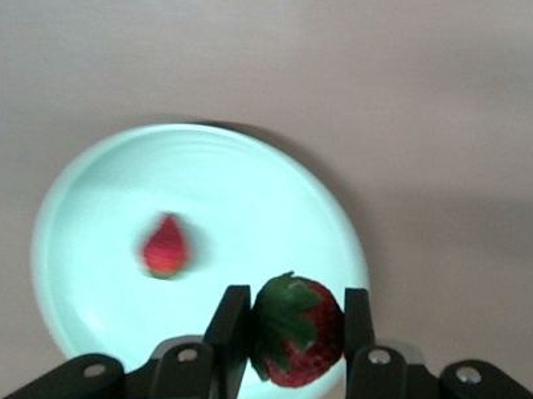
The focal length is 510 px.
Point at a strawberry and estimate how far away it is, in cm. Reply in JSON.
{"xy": [299, 332], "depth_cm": 14.1}
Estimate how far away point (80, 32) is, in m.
0.303
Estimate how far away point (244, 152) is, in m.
0.298
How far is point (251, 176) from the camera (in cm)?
30.5
